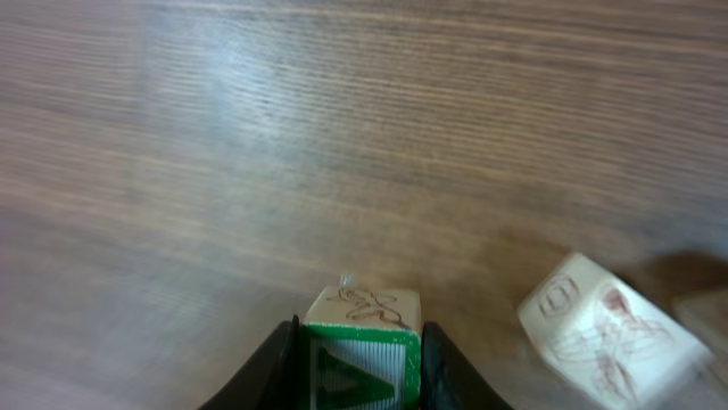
Let me know the depth of the surface at [174, 123].
around 152 mm
What's the depth of the surface at [290, 293] in this frame?
around 149 mm
The surface at [554, 170] — depth?
around 124 mm
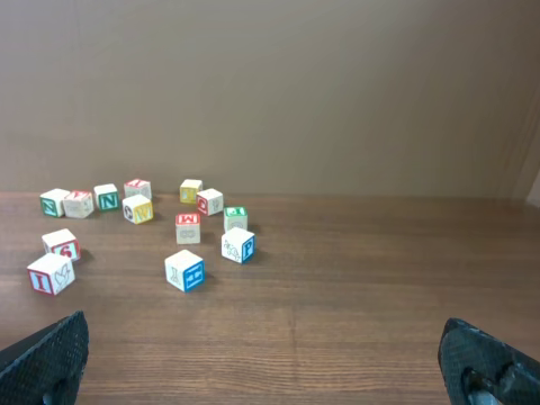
Let me know the depth of the surface at [312, 44].
around 552 mm
What's the depth of the surface at [182, 181] in this frame?
around 625 mm
The surface at [219, 108] — depth?
around 580 mm
